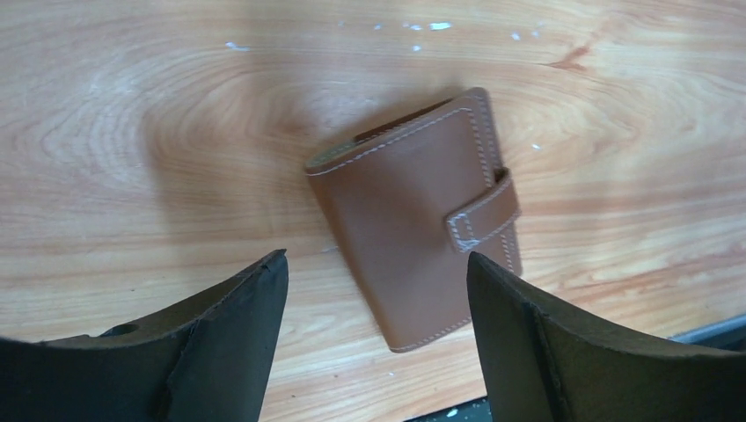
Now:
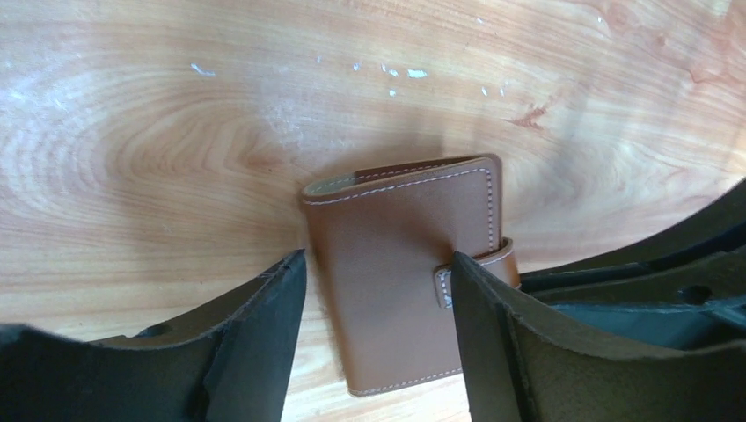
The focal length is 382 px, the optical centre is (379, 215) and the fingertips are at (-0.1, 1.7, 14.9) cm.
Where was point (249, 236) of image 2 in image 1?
[293, 197]
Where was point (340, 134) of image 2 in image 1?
[367, 93]
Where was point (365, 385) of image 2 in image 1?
[403, 342]
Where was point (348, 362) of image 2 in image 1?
[382, 322]
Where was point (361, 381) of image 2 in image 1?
[398, 339]
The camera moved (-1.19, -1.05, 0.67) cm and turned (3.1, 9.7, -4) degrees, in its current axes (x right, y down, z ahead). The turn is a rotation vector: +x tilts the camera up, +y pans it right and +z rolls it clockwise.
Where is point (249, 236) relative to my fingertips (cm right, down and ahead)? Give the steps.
Match in image 1: (293, 197)
Lens distortion: small
Corrected for the turn = (293, 197) rotated by (-3.1, -9.7, 4) degrees = (223, 209)
Disparity in y = 209 - 236 = -27 px
Pixels from centre = 209 - 215 = -6 px
Depth = (focal length * move down - pixels from centre * move ahead) / disparity = (382 * (-1.05) - (-6) * 0.67) / (-27) = (-401.1 - (-4.02)) / (-27) = -397.08 / (-27) = 14.7 cm
Right of the camera = (x - centre x) * depth / focal length = (249 - 379) * 14.7 / 382 = -5.0 cm
Down from the camera = (y - centre y) * depth / focal length = (236 - 215) * 14.7 / 382 = 0.8 cm
From the fingertips = (right, down, depth) - fingertips = (-5.0, 0.8, 14.7) - (-0.1, 1.7, 14.9) = (-4.9, -0.9, -0.2) cm
Would the fingertips close on that exact spot? maybe
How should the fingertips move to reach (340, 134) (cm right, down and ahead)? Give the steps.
Match in image 1: (367, 93)
Lens distortion: small
Corrected for the turn = (367, 93) rotated by (-3.1, -9.7, 4) degrees = (310, 111)
Disparity in x = 310 - 340 = -30 px
Pixels from centre = 310 - 379 = -69 px
Depth = (focal length * move right - pixels from centre * move ahead) / disparity = (382 * (-1.19) - (-69) * 0.67) / (-30) = (-454.58 - (-46.23)) / (-30) = -408.35 / (-30) = 13.6 cm
Right of the camera = (x - centre x) * depth / focal length = (340 - 379) * 13.6 / 382 = -1.4 cm
Down from the camera = (y - centre y) * depth / focal length = (134 - 215) * 13.6 / 382 = -2.9 cm
From the fingertips = (right, down, depth) - fingertips = (-1.4, -2.9, 13.6) - (-0.1, 1.7, 14.9) = (-1.3, -4.6, -1.3) cm
Would the fingertips close on that exact spot? no
